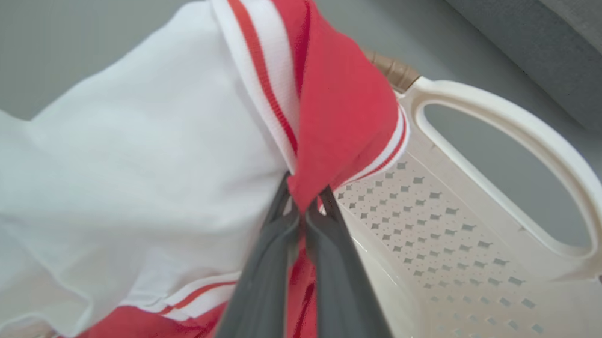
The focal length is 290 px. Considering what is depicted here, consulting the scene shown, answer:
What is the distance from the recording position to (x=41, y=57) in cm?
25.0

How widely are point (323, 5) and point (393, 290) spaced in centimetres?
30.7

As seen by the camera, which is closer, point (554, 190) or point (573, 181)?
point (573, 181)

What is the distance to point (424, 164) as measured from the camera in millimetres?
173

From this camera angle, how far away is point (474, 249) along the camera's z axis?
0.582ft

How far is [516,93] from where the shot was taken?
346 mm

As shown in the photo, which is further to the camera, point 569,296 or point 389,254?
point 389,254

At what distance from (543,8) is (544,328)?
10.06 inches

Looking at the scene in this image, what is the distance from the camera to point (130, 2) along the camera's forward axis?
0.283 meters

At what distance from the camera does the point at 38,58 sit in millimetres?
249

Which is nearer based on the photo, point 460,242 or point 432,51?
point 460,242

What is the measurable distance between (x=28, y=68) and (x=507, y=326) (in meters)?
0.407

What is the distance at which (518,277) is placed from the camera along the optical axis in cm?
15.8

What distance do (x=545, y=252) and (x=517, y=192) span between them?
0.667ft

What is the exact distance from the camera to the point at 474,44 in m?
0.356

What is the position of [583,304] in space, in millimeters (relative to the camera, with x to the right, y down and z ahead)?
(133, 64, 132)

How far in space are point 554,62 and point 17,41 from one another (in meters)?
0.492

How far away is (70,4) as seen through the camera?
268 mm

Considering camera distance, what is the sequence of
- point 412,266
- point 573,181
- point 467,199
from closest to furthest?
point 573,181 → point 467,199 → point 412,266

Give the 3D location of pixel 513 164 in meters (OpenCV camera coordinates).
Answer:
(0.235, -0.005, 0.320)

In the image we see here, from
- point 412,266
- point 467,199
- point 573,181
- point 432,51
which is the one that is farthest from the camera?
point 432,51

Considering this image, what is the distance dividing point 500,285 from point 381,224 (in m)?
0.088

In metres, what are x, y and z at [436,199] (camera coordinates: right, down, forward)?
(0.084, 0.019, 0.182)
